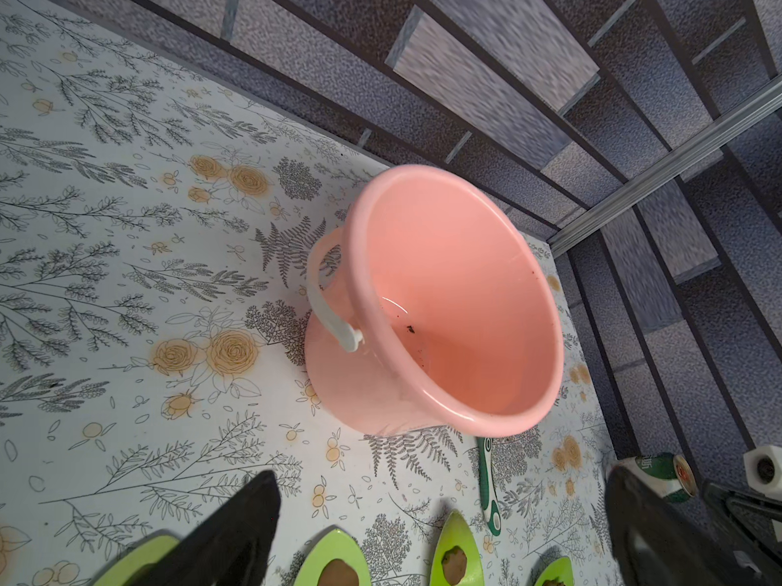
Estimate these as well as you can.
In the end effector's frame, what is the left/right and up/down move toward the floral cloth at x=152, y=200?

left 11 inches and up 1 inch

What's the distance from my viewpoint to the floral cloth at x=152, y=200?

12 inches

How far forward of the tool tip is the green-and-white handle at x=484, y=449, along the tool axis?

9 inches

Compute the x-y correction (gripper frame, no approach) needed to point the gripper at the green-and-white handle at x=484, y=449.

right 2 inches and down 10 inches

